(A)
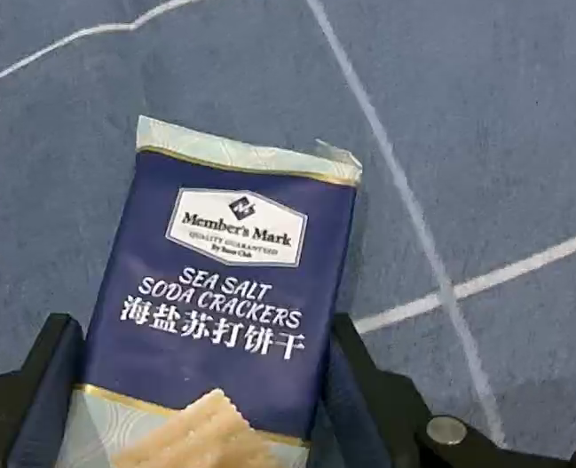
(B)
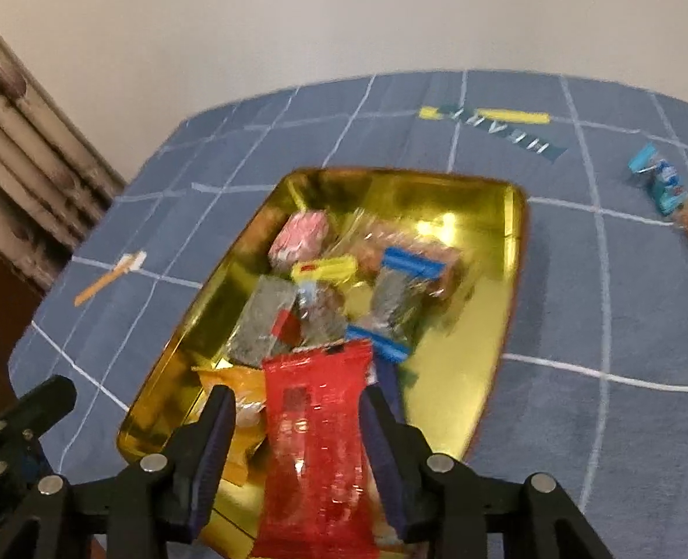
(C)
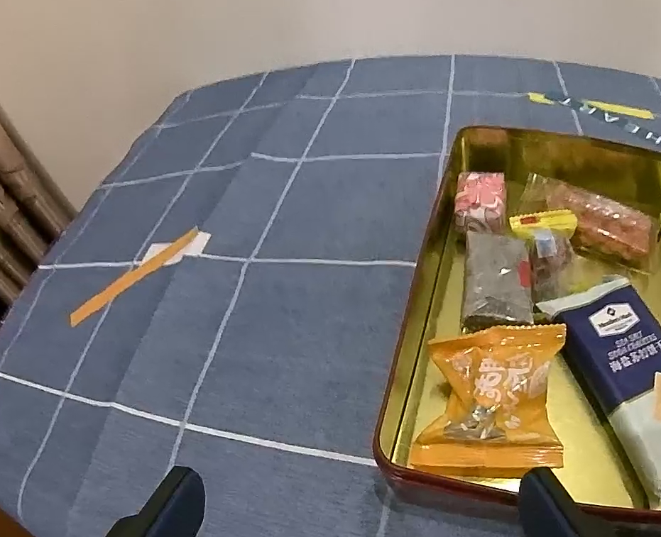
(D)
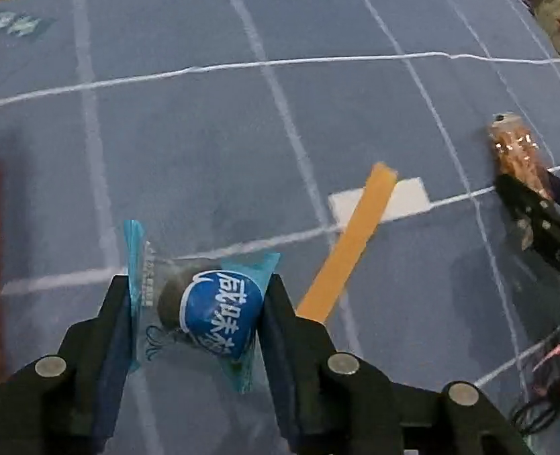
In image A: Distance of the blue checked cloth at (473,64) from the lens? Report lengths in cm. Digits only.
15.8

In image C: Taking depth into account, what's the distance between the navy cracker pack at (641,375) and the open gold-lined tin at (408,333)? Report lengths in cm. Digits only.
11.7

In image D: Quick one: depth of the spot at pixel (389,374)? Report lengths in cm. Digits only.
22.5

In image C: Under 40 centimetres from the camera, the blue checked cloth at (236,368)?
Yes.

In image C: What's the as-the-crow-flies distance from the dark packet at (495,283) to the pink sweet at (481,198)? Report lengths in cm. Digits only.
7.1

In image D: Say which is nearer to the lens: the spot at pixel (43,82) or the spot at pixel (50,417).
spot at pixel (50,417)

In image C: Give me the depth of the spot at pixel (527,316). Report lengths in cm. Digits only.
19.6

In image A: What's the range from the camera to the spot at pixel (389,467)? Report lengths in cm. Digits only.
7.6

